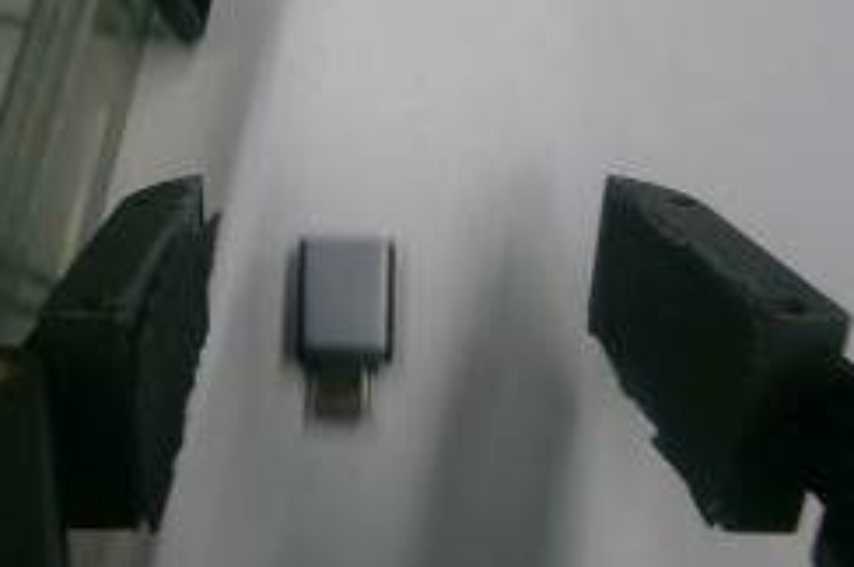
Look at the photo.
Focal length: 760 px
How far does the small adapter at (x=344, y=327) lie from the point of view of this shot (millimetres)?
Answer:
112 mm
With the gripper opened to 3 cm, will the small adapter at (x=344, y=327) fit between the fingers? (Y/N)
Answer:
Y
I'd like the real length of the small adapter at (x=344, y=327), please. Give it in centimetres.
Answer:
2.6 cm
